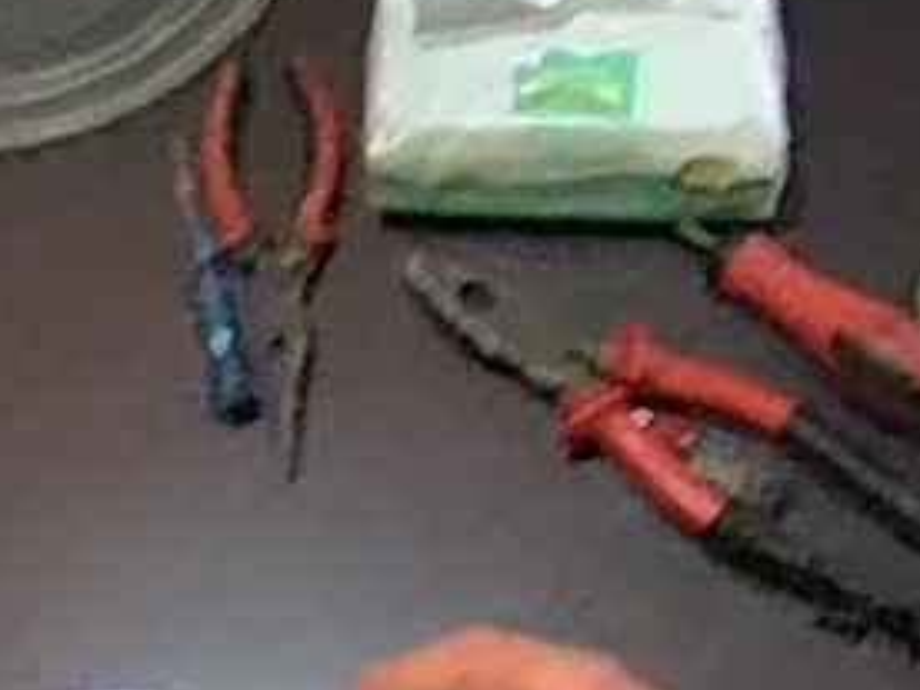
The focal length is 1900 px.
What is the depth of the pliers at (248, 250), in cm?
66.0
